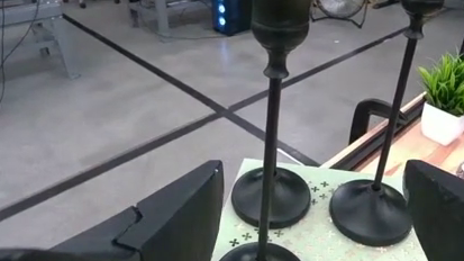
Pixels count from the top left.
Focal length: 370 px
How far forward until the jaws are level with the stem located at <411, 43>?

0.138 m.

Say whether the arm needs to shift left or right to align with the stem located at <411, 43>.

Right.

